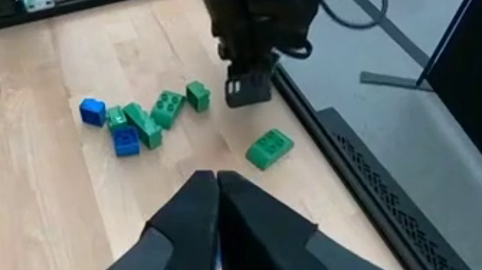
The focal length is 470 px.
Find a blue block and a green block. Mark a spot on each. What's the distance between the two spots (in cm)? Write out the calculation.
Blue block: pixel (92, 106), depth ≈ 64.8 cm
Green block: pixel (271, 147), depth ≈ 61.3 cm
Offset in the image plane ≈ 24.5 cm
Depth offset = 64.8 − 61.3 = 3.5 cm
Straight-line distance = √(offset in the image plane² + depth offset²) = √(24.5² + 3.5²) = 24.7 cm
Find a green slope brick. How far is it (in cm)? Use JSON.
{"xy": [197, 92], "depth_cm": 66.5}
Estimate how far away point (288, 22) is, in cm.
53.2
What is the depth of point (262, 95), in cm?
57.0
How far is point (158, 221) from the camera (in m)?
0.078
